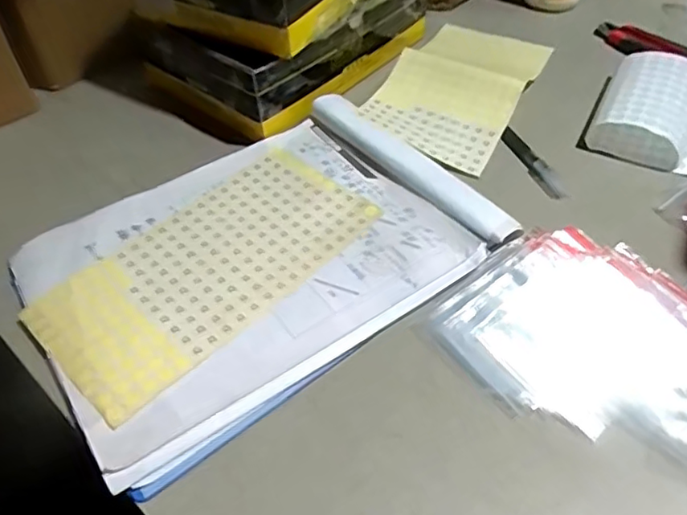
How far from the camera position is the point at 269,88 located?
494 mm

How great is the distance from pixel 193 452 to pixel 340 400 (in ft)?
0.303

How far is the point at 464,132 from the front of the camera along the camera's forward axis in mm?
523

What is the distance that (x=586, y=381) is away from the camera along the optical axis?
364 millimetres

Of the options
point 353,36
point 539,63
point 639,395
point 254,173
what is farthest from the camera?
point 539,63

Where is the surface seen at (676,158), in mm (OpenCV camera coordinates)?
(284, -84, 500)

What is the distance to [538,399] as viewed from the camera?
362 millimetres

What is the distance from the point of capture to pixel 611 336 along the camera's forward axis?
381 millimetres

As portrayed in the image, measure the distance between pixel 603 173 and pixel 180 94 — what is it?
15.25 inches

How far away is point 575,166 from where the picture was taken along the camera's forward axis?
1.611 ft

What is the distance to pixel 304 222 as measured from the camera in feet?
1.494

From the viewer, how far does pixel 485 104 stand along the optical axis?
532 millimetres

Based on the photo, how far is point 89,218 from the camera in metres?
0.454

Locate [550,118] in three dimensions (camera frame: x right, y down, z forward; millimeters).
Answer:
(188, -126, 532)

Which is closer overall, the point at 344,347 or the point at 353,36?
the point at 344,347

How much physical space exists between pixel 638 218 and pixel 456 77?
213 mm

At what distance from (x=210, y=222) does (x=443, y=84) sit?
258mm

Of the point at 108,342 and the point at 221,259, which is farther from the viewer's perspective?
the point at 221,259

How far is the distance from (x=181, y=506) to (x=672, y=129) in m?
0.471

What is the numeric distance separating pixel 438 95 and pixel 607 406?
317 millimetres

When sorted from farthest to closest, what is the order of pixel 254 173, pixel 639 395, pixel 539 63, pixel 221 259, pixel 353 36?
pixel 539 63 > pixel 353 36 > pixel 254 173 > pixel 221 259 > pixel 639 395

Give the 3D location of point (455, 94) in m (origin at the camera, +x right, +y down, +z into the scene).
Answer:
(0.104, -0.151, 0.545)

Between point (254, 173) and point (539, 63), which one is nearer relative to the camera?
point (254, 173)
